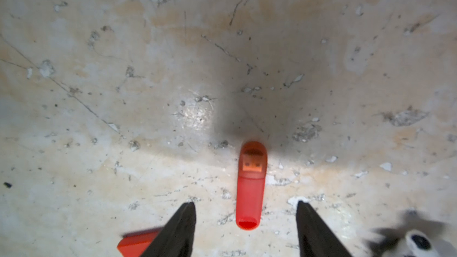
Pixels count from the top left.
How far forward of the tool tip is the red flash drive near [250, 174], along the tool axis? Close to 19 millimeters.
Across and up/down, how far is the red flash drive near [250, 174] from where the TCP is pointing? It needs 7 millimeters right and 7 millimeters up.
